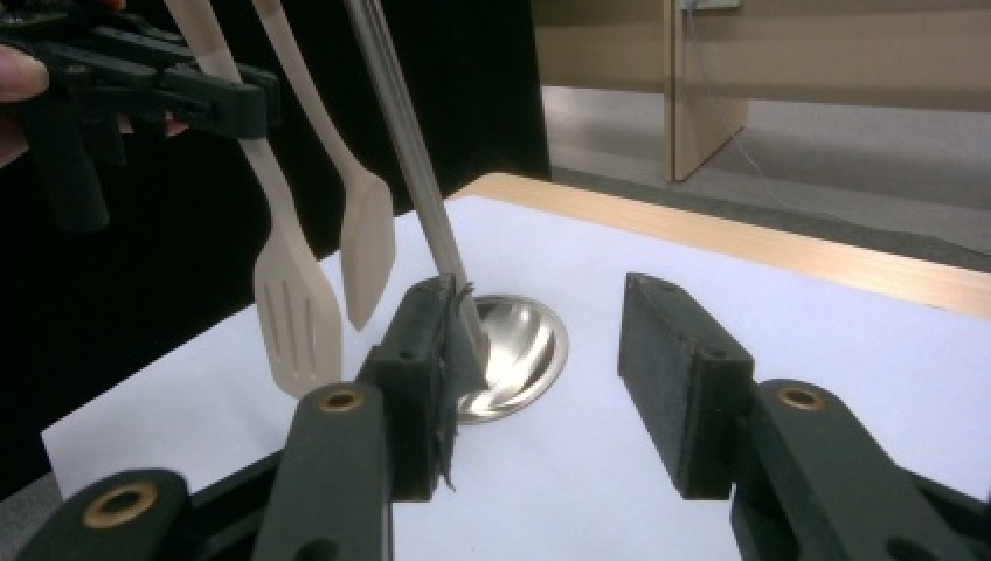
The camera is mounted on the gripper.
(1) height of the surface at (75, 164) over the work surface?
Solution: About 231 mm
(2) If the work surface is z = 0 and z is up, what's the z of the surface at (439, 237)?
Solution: About 118 mm
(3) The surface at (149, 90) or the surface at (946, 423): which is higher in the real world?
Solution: The surface at (149, 90)
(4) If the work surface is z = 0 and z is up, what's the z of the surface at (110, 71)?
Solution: About 270 mm
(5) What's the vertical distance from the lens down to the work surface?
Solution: About 291 mm
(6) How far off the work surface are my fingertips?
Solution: About 219 mm
